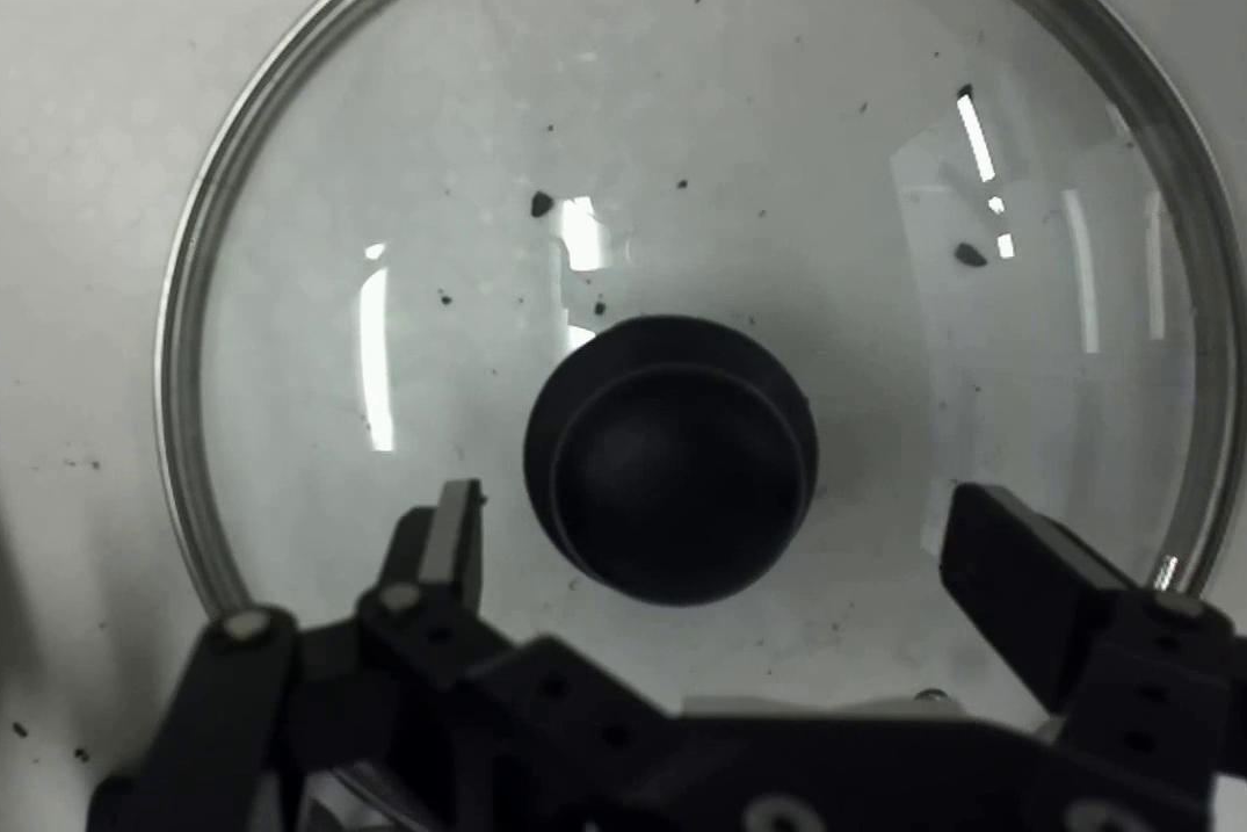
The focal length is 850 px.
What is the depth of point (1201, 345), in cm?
19.0
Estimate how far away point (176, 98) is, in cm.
20.5
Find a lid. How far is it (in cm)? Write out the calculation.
Position in the image: (845, 174)
Edge pixels: (160, 359), (1241, 359)
Size in the image = 1241 - 160 = 1081 px
Physical size ~ 25.4 cm
Depth = focal length * physical size / size in the image = 850 * 25.4 / 1081 = 20.0 cm
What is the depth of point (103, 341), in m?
0.22
